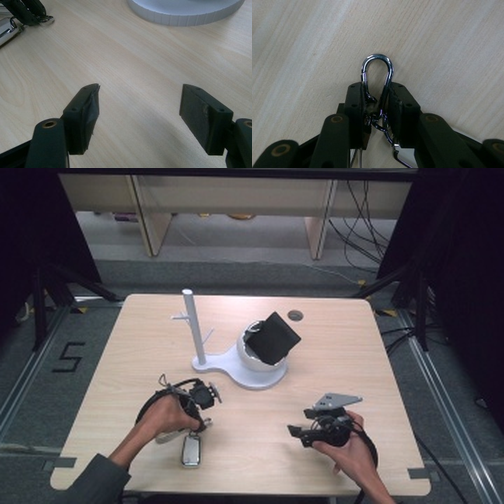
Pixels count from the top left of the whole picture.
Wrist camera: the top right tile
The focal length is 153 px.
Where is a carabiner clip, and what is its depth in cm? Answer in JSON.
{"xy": [376, 66], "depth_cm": 10.9}
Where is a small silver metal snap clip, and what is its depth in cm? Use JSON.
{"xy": [376, 79], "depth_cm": 11.1}
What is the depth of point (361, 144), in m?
0.07
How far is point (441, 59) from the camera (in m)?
0.11
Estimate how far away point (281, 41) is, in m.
0.11
